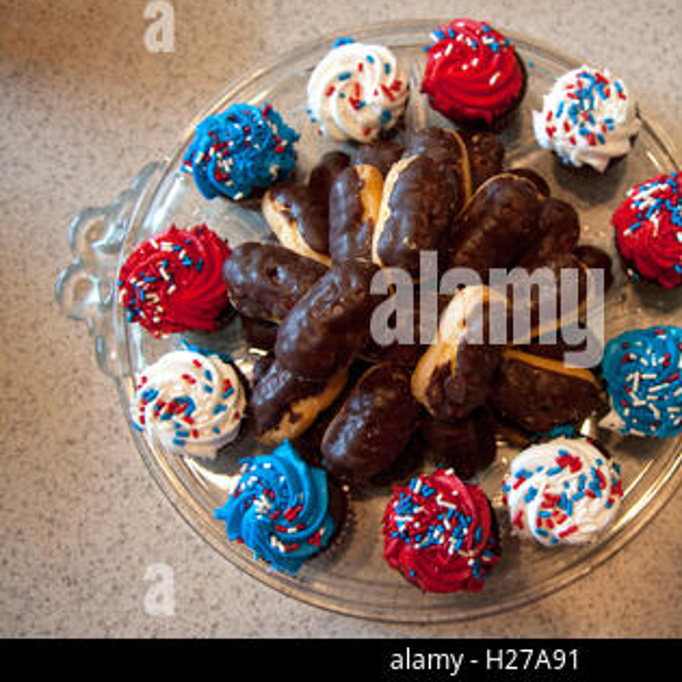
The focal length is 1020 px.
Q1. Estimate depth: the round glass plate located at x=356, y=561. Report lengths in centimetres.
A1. Roughly 44.9 centimetres.

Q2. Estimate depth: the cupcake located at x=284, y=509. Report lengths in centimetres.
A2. Roughly 41.6 centimetres.

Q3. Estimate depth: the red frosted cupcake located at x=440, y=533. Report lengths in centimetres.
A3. Roughly 41.1 centimetres.

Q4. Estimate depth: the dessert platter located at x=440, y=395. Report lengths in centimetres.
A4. Roughly 40.5 centimetres.

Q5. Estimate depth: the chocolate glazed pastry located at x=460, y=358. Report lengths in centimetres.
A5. Roughly 39.6 centimetres.

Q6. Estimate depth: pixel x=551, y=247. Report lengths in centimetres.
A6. Roughly 43.2 centimetres.

